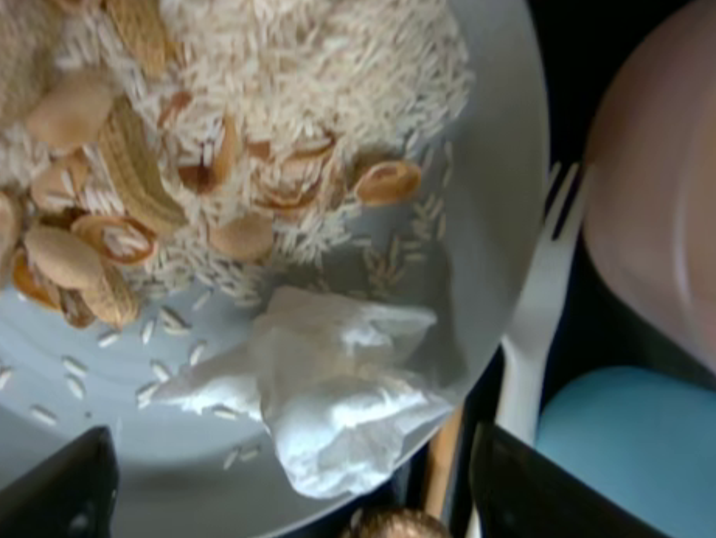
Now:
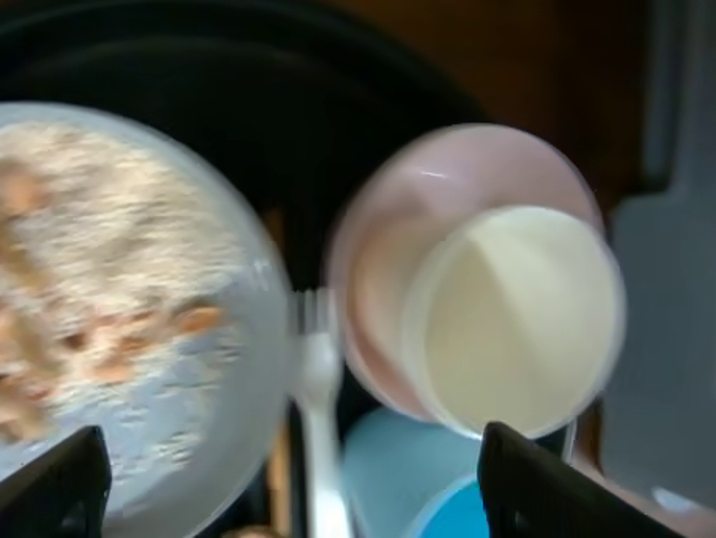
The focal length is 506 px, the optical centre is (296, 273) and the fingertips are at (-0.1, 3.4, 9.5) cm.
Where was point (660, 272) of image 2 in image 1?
out of view
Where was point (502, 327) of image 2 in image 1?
out of view
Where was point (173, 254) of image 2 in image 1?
[370, 62]
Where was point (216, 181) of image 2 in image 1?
out of view
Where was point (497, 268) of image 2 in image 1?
out of view
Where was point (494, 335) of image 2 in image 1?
out of view
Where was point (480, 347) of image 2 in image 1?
out of view
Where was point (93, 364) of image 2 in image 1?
[220, 222]
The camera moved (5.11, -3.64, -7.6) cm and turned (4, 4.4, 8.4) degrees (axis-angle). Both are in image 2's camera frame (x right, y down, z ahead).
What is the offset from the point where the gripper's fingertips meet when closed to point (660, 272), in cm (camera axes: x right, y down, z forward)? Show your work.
Match in image 1: out of view, so can't triangulate
Depth by eye ≈ 25.0 cm
Right of the camera ≈ 18.2 cm
Down from the camera ≈ 0.0 cm
From the fingertips = (right, down, depth) − fingertips = (18.2, 0.0, 25.0) − (-0.1, 3.4, 9.5) = (18.3, -3.4, 15.5) cm
Between the fingers? no
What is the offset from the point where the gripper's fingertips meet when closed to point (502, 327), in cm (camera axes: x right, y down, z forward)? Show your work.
Match in image 1: out of view, so can't triangulate
Depth by eye ≈ 17.0 cm
Right of the camera = (x − centre x) × depth / focal length = (502 − 296) × 17.0 / 506 = 6.9 cm
Down from the camera = (y − centre y) × depth / focal length = (327 − 273) × 17.0 / 506 = 1.8 cm
From the fingertips = (right, down, depth) − fingertips = (6.9, 1.8, 17.0) − (-0.1, 3.4, 9.5) = (7.0, -1.6, 7.5) cm
Between the fingers? no
